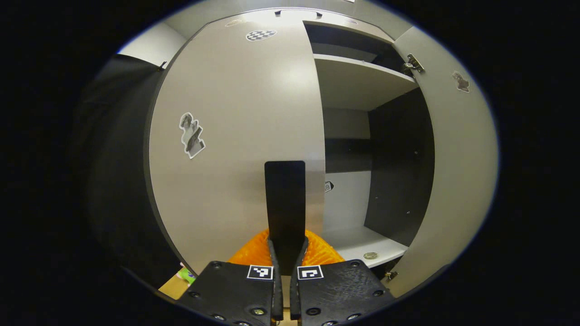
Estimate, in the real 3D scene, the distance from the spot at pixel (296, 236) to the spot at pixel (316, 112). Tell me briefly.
distance from the spot at pixel (296, 236) to the spot at pixel (316, 112) is roughly 13.9 centimetres

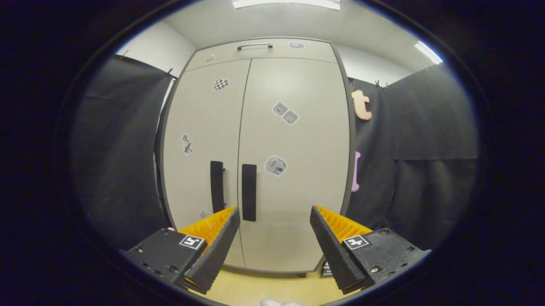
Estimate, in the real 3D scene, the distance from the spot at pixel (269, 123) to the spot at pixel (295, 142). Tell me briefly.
distance from the spot at pixel (269, 123) to the spot at pixel (295, 142) is roughly 7.3 centimetres

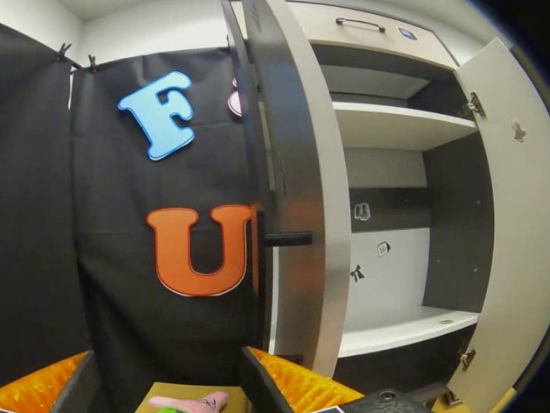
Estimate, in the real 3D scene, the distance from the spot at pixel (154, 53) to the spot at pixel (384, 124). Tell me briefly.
distance from the spot at pixel (154, 53) to the spot at pixel (384, 124) is roughly 77.2 centimetres

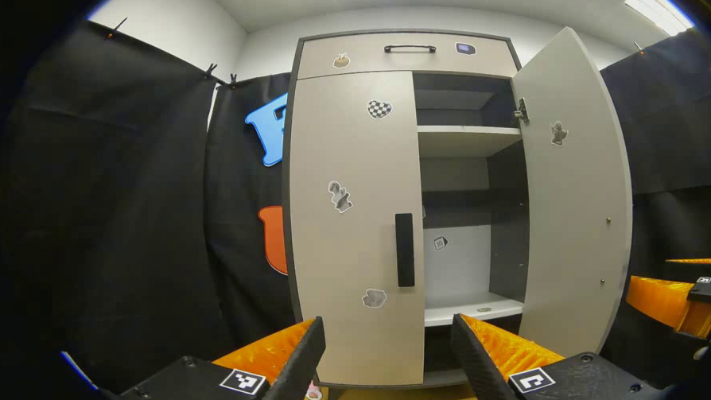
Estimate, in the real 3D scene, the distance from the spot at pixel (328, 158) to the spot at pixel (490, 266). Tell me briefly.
distance from the spot at pixel (328, 158) to the spot at pixel (490, 266) is roughly 60.2 centimetres

